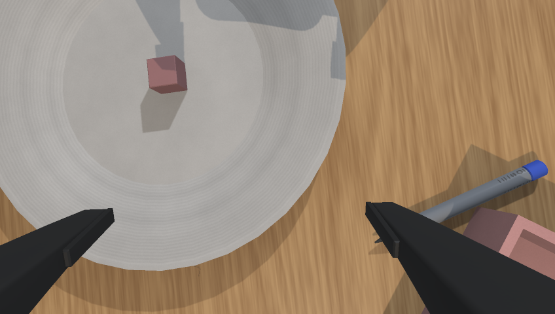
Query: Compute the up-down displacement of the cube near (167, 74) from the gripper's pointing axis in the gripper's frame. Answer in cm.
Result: Up: 4.2 cm
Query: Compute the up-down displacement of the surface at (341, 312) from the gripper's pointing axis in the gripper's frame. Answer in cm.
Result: Down: 9.9 cm
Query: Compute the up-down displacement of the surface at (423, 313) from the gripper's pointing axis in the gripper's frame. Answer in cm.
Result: Down: 9.5 cm
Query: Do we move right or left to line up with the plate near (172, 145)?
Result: Left
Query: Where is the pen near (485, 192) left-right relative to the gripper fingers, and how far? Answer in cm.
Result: Right: 13.5 cm
